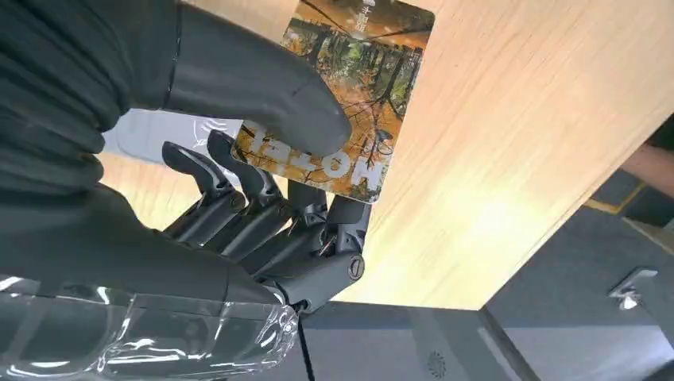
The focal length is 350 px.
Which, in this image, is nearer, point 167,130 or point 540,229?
point 167,130

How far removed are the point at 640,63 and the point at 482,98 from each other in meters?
0.180

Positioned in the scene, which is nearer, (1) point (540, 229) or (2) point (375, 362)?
(1) point (540, 229)

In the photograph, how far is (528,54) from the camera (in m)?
0.300

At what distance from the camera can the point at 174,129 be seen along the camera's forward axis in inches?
8.73

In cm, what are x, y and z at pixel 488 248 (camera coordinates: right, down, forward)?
(20.3, 7.5, 46.2)

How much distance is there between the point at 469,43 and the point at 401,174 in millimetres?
128

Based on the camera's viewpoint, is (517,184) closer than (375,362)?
Yes

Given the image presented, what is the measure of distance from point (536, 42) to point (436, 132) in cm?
11.1

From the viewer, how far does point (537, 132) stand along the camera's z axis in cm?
36.0

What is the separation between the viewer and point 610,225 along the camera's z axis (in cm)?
216.9

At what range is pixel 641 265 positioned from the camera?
2.631m

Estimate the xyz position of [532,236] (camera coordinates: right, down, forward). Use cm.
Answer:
(27.3, 6.1, 47.7)

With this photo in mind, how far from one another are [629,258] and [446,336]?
2.148 meters

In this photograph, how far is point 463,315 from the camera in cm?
141.2

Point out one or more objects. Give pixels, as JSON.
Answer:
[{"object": "glossy photo-printed card", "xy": [349, 95]}]

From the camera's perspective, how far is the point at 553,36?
11.69 inches

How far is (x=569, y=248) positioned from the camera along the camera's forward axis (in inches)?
85.83
